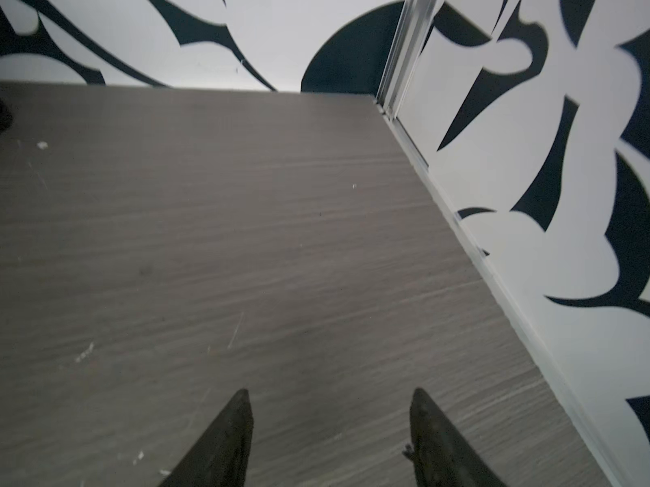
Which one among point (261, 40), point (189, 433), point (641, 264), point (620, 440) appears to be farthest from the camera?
point (261, 40)

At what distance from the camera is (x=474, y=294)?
262 mm

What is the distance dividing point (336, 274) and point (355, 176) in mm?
136

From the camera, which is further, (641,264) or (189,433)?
(641,264)

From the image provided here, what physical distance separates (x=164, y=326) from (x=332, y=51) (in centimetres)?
41.2

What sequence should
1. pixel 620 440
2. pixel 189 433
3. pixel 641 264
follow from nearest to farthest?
pixel 189 433, pixel 641 264, pixel 620 440

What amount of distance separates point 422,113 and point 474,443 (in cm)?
41.1

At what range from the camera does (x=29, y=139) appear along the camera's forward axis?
0.903 ft

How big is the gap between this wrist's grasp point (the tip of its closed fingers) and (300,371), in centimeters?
10.8

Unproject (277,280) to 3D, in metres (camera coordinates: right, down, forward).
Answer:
(-0.040, 0.029, 0.234)

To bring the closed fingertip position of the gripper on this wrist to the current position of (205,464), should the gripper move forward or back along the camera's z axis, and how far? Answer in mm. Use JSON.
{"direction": "back", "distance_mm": 35}

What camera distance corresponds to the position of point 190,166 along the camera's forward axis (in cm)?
29.3

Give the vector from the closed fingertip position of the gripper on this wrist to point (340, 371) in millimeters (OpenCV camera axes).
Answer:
(9, 37, 105)

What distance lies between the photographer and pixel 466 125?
353 mm

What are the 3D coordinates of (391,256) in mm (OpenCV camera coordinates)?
(67, 13, 272)

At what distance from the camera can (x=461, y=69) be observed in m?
0.349

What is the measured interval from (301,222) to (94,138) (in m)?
0.228

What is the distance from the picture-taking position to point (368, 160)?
353mm

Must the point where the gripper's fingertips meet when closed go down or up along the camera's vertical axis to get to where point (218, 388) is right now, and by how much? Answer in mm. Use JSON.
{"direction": "down", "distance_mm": 38}

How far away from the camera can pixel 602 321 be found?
9.30 inches

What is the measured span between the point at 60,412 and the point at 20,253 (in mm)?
122

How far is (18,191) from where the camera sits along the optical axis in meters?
0.241

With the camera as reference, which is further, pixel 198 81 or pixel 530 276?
pixel 198 81

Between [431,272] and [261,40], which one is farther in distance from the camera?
[261,40]

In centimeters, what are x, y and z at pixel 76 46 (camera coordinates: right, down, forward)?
(-29.5, -22.1, 33.8)

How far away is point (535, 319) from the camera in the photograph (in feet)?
0.971

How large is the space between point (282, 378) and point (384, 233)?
16.6cm
